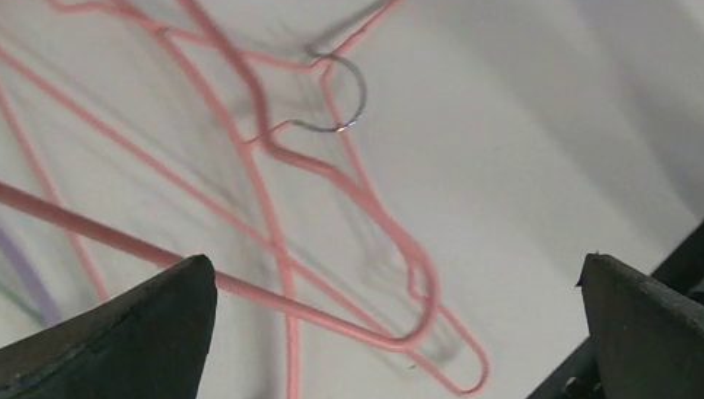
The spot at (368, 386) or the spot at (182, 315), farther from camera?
spot at (368, 386)

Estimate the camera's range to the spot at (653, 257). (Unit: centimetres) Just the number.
42.4

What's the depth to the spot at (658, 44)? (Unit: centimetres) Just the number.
43.4

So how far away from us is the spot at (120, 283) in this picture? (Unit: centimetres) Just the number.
39.4

